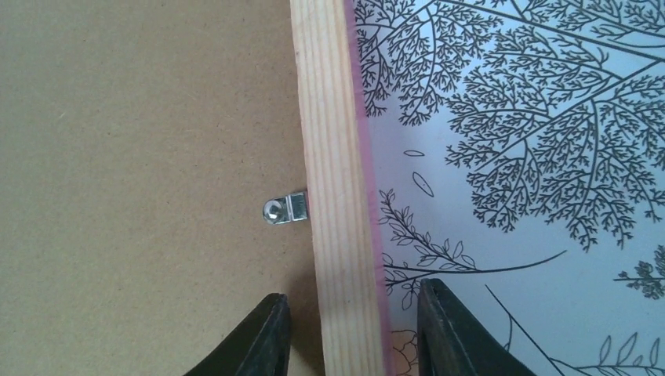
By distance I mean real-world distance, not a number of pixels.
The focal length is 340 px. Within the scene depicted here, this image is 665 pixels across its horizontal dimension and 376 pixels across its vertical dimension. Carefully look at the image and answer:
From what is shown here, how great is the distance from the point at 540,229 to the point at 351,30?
0.077 meters

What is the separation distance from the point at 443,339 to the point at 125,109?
0.128m

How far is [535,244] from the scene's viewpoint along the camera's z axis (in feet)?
0.301

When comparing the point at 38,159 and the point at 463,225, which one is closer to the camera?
the point at 463,225

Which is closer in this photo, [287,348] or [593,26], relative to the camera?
[287,348]

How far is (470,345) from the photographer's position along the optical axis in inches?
2.45

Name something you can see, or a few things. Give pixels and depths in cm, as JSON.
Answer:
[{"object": "small metal clip", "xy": [284, 209], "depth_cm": 10.3}, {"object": "pale wooden rail", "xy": [333, 157], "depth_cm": 9.0}]

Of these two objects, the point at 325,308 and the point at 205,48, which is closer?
the point at 325,308

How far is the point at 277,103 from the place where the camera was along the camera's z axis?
0.108 meters

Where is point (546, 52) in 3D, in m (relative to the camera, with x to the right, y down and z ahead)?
(0.060, -0.039, 0.094)

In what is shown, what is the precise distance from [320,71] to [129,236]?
0.088 metres

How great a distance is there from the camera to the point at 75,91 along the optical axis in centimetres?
13.0

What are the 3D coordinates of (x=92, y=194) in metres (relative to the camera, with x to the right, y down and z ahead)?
(-0.090, 0.001, 0.124)

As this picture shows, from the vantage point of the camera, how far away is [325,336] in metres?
0.087

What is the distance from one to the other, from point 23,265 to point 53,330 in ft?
0.095

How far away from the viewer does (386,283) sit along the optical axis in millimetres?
101

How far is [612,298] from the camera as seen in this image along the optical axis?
8.7 centimetres

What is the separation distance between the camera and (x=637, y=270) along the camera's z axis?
8.5 cm
